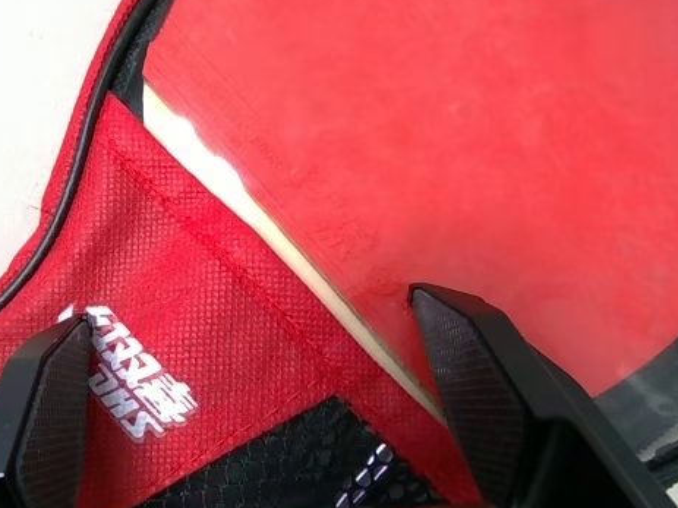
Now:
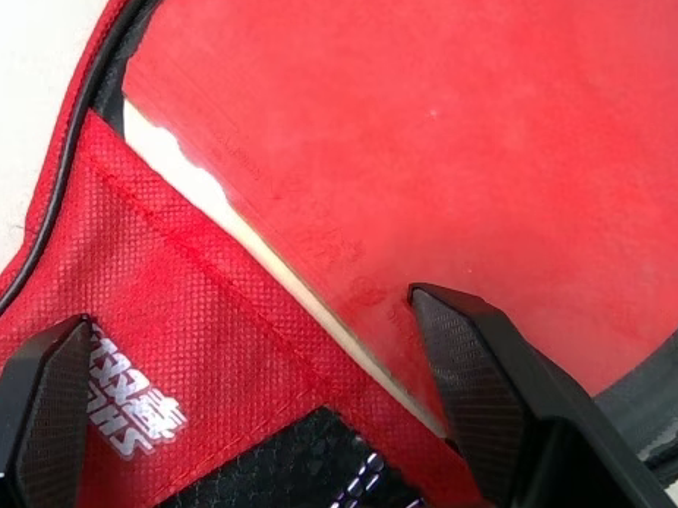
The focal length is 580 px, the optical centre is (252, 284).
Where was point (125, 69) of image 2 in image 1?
[145, 53]
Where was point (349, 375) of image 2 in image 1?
[360, 366]
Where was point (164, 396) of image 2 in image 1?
[176, 380]
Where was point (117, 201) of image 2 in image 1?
[134, 185]
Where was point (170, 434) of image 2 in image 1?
[181, 418]
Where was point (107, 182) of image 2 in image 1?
[125, 166]
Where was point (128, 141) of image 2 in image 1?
[146, 125]
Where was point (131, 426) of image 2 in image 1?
[142, 410]
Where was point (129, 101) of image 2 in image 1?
[149, 85]
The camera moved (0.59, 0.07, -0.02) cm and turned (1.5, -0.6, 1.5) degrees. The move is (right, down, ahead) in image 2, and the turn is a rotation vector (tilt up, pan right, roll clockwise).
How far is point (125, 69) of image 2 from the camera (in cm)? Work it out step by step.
Match in image 1: (145, 53)
Lens distortion: small
Corrected for the turn = (145, 53) rotated by (-1.5, 0.6, -1.5) degrees = (147, 74)
Shift in x = 147 - 125 = 22 px
Pixels from centre = 147 - 252 = -105 px
Depth = (focal length * move right - pixels from centre * move ahead) / shift = (580 * 0.59 - (-105) * (-0.02)) / 22 = (342.2 - 2.1) / 22 = 340.1 / 22 = 15.5 cm
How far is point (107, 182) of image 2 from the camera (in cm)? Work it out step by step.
Match in image 1: (125, 166)
Lens distortion: small
Corrected for the turn = (125, 166) rotated by (-1.5, 0.6, -1.5) degrees = (129, 185)
Shift in x = 129 - 107 = 22 px
Pixels from centre = 129 - 252 = -123 px
Depth = (focal length * move right - pixels from centre * move ahead) / shift = (580 * 0.59 - (-123) * (-0.02)) / 22 = (342.2 - 2.46) / 22 = 339.74 / 22 = 15.4 cm
